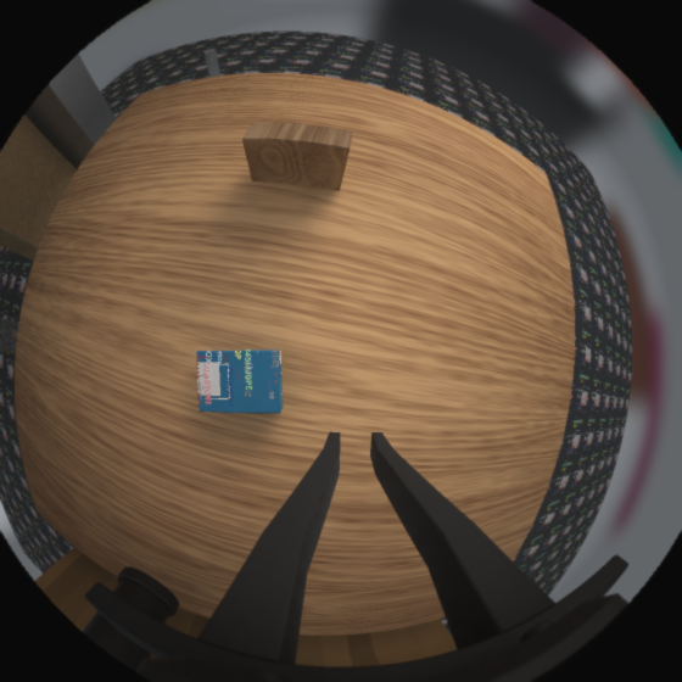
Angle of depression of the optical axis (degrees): 81
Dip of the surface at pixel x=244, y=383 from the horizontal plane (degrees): 0
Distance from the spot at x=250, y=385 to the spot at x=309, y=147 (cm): 17.7
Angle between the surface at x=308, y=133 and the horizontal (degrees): 0
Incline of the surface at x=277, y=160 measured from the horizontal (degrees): 90
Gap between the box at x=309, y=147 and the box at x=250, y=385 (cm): 14.9
